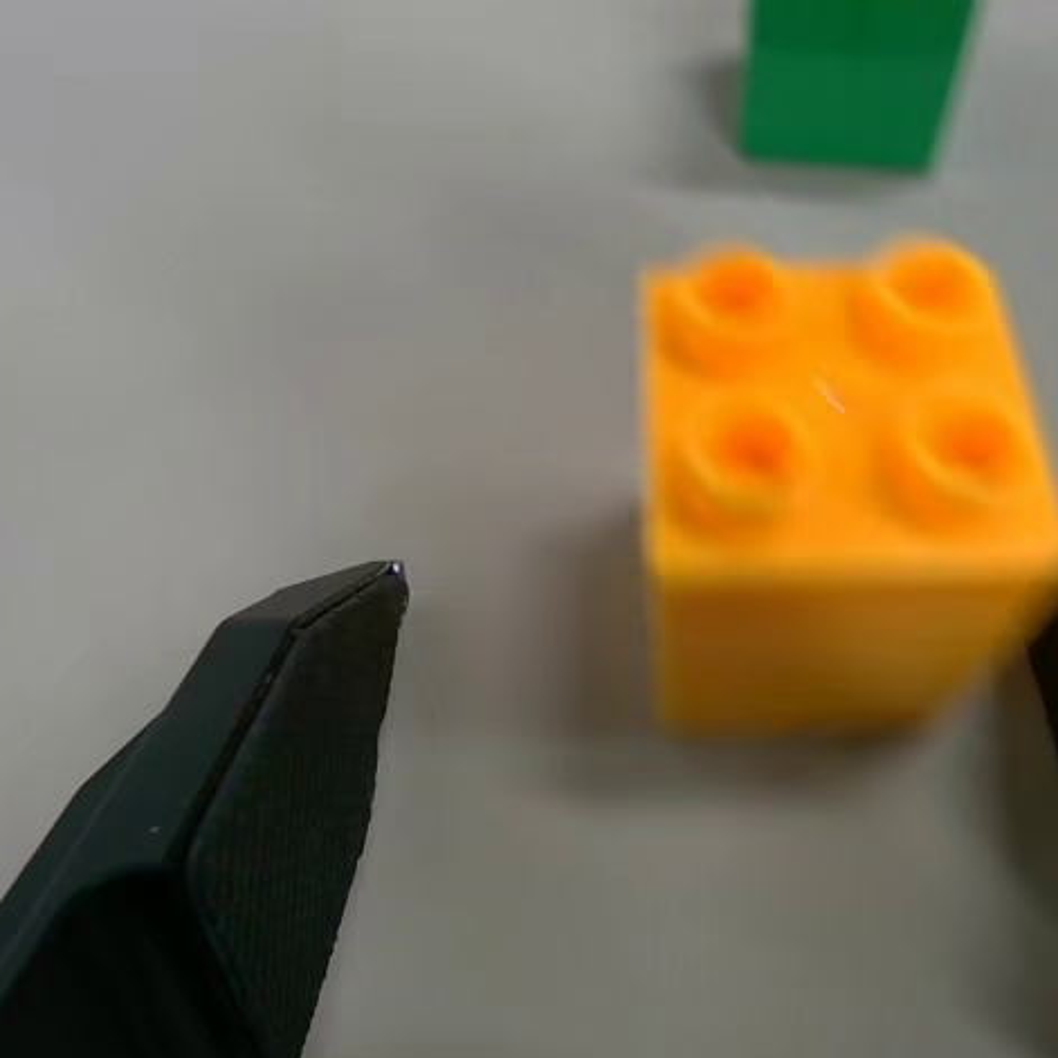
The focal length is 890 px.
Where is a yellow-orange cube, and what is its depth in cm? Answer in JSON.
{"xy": [861, 533], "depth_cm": 7.0}
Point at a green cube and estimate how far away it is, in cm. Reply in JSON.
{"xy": [845, 77], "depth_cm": 12.4}
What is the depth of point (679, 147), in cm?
14.8
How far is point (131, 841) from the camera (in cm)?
5.6
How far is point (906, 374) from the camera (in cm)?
7.7
